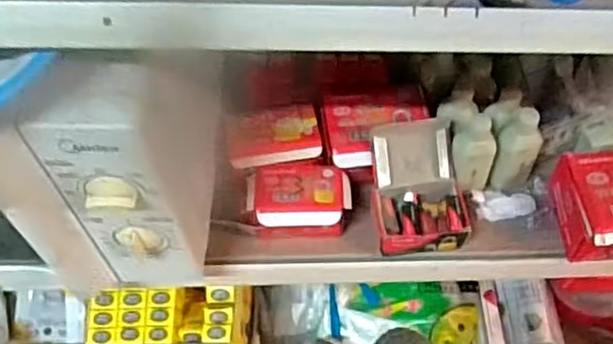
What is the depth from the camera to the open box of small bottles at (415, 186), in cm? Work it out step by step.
Opposite edges: (421, 120), (421, 252)
Real size across the line of sight ≈ 14.3 cm
Apparent size = 252 - 120 = 132 px
Focal length ≈ 650 px
Distance from the camera = focal length * real size / apparent size = 650 * 14.3 / 132 = 70.4 cm
